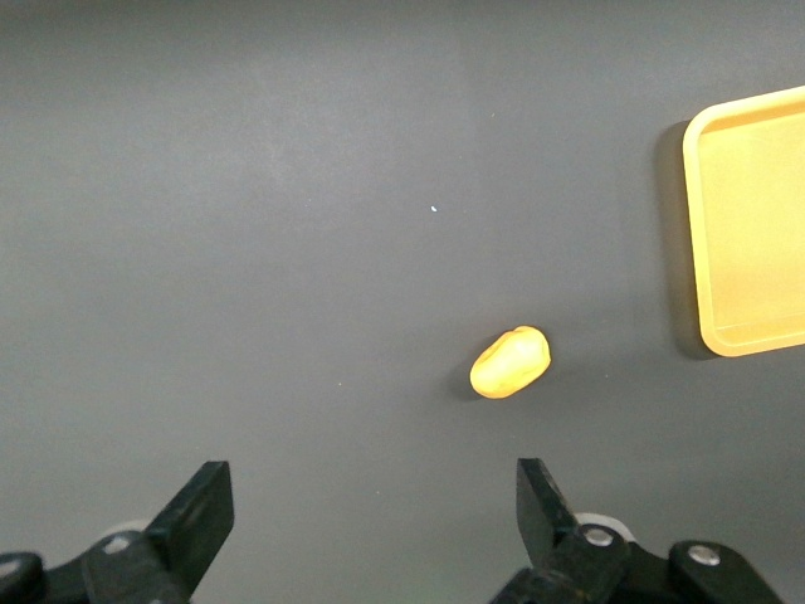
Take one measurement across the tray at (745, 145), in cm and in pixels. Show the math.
True size ≈ 26.4 cm
Edges: (743, 100), (743, 354)
Apparent size = 354 - 100 = 254 px
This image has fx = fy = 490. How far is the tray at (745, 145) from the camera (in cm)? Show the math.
Depth = focal length × true size / apparent size = 490 × 26.4 / 254 = 50.9 cm
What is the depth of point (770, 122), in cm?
50.3
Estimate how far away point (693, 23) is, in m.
0.490
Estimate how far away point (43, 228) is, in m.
0.539
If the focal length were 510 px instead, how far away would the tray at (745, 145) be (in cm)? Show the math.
Depth = focal length × true size / apparent size = 510 × 26.4 / 254 = 53.0 cm
